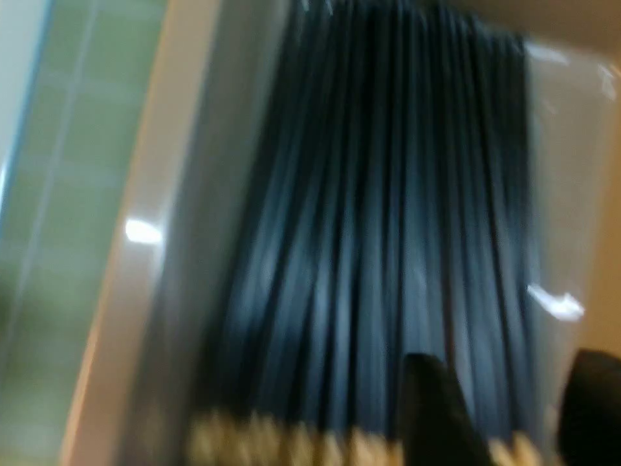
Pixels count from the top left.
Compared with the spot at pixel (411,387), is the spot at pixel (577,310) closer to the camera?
No.

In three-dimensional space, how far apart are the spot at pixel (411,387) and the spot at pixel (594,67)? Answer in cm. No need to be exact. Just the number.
23

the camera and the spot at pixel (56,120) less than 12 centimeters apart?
No.

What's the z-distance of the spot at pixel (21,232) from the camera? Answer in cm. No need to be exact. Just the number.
22

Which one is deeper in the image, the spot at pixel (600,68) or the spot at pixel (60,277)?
spot at pixel (600,68)

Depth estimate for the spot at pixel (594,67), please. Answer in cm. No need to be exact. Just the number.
28

